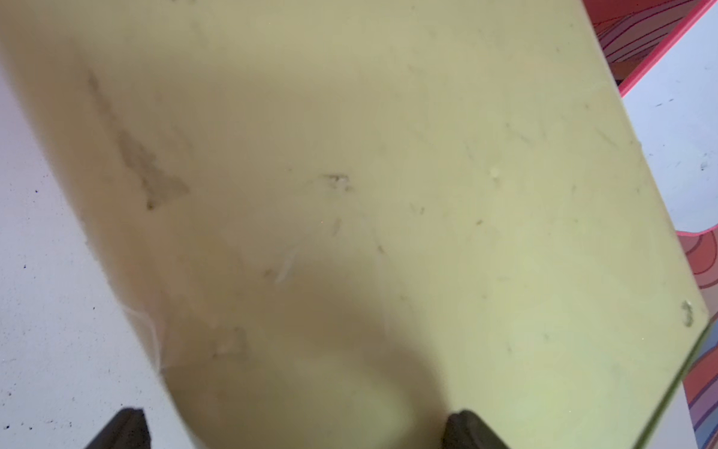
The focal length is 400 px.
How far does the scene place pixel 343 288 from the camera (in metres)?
0.09

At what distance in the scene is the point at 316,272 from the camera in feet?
0.29

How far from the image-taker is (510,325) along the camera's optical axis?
121 mm

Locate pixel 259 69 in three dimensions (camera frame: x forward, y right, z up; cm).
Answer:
(8.8, -2.3, 3.3)

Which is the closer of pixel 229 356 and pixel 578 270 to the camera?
pixel 229 356

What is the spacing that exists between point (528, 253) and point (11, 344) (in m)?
0.28

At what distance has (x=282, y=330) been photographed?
0.08 metres

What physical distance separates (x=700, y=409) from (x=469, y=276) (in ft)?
2.37

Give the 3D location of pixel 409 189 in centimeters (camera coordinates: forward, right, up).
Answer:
(10.6, 1.2, 0.9)

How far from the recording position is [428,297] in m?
0.10

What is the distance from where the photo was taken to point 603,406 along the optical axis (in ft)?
0.47

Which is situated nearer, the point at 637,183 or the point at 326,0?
the point at 326,0

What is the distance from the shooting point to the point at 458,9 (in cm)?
12.7

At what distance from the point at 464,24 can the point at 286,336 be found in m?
0.10

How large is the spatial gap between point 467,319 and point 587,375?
0.182 ft

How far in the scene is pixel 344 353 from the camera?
0.297ft

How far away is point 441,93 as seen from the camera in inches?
4.61

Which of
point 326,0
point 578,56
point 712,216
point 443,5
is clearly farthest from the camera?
point 712,216

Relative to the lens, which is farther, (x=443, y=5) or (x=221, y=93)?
(x=443, y=5)

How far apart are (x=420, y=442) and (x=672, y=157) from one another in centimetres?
41.2

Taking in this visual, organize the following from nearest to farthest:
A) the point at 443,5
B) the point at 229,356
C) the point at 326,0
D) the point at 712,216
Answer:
the point at 229,356
the point at 326,0
the point at 443,5
the point at 712,216

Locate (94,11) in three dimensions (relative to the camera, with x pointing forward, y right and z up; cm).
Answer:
(7.0, -5.1, 3.9)

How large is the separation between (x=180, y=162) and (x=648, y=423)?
17.7 centimetres
